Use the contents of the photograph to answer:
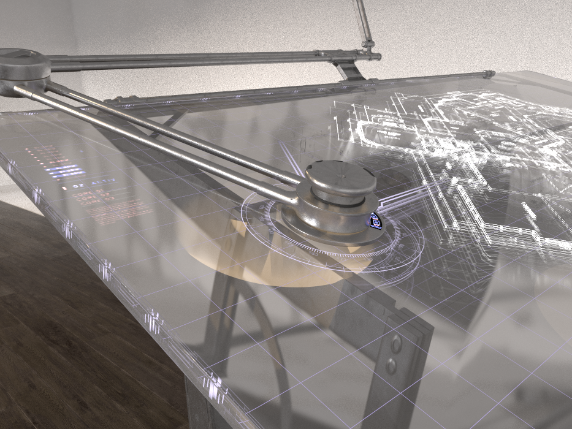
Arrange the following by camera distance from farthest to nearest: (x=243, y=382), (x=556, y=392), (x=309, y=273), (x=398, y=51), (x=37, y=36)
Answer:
(x=37, y=36) → (x=398, y=51) → (x=309, y=273) → (x=556, y=392) → (x=243, y=382)

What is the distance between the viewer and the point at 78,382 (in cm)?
185

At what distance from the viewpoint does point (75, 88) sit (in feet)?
23.8

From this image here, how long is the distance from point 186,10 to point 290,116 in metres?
4.48

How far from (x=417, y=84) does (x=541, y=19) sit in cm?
164

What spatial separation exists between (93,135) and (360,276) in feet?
1.70

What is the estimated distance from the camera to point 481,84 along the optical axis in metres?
1.78

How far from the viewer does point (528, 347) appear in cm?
54

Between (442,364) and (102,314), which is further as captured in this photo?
(102,314)

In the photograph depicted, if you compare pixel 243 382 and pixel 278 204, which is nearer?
pixel 243 382

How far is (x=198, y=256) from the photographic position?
603 millimetres

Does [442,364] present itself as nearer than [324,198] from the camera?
Yes

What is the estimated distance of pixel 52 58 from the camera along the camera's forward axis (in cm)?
107

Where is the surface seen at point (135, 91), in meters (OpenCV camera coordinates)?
(-1.75, -1.43, 6.21)

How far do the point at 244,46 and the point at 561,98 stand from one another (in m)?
3.31

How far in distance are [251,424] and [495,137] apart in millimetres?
999

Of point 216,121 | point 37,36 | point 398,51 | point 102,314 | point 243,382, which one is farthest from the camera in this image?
point 37,36

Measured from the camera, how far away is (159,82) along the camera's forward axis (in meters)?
5.77

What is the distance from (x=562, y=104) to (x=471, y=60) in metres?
1.60

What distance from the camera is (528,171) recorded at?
3.38ft

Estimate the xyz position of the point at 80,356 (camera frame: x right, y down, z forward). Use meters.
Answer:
(-0.76, 0.53, 2.03)

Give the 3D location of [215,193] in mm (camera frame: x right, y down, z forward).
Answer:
(-98, -29, 751)

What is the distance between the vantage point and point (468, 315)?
0.58 meters
